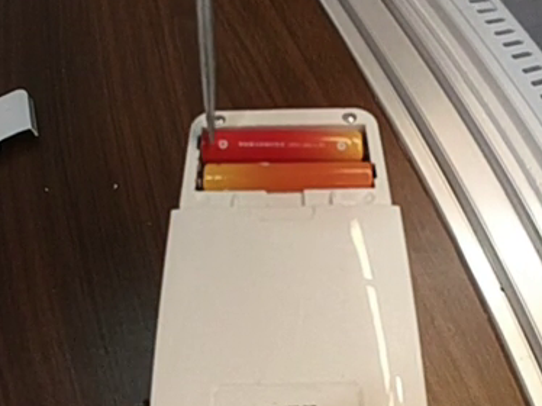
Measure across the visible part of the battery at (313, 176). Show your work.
Physical size ≈ 4.3 cm
Edges: (203, 176), (373, 176)
Apparent size = 373 - 203 = 170 px
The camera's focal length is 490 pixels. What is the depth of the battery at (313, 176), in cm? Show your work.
Distance = focal length * physical size / apparent size = 490 * 4.3 / 170 = 12.4 cm
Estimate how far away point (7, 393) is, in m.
0.20
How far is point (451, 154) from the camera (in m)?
0.26
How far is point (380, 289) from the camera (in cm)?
10.1
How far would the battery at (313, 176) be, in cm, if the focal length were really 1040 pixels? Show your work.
Distance = focal length * physical size / apparent size = 1040 * 4.3 / 170 = 26.3 cm
